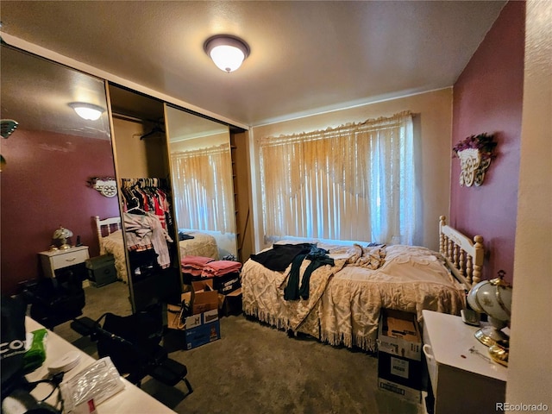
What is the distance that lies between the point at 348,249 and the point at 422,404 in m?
1.48

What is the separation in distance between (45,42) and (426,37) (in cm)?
267

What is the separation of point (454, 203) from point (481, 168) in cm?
96

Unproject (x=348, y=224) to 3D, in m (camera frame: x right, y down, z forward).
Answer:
(1.02, 0.25, 2.99)

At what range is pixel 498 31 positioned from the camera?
4.41ft

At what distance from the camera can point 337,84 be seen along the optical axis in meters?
2.25

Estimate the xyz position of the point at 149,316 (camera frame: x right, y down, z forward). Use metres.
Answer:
(-0.91, 0.79, 1.51)

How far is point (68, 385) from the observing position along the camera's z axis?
0.80 metres

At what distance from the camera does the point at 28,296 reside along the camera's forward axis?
1211 millimetres

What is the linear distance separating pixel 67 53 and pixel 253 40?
137 centimetres

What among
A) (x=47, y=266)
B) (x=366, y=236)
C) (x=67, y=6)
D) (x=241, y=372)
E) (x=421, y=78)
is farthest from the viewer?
(x=366, y=236)

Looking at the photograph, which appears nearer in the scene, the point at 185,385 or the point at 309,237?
the point at 185,385

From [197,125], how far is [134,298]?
7.25ft

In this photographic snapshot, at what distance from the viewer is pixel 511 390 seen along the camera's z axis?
0.57 metres

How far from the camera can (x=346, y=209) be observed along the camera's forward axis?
9.74ft

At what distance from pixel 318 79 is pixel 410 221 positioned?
77.5 inches

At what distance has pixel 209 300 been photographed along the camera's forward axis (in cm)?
209

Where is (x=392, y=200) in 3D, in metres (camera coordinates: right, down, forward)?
(1.48, -0.08, 2.66)

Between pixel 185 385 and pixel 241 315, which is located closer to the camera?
pixel 185 385

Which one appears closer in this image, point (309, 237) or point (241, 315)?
point (241, 315)

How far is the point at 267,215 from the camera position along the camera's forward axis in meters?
3.62

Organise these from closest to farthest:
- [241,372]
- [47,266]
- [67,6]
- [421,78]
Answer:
[67,6] → [47,266] → [241,372] → [421,78]

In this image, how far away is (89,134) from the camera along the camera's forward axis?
5.59ft
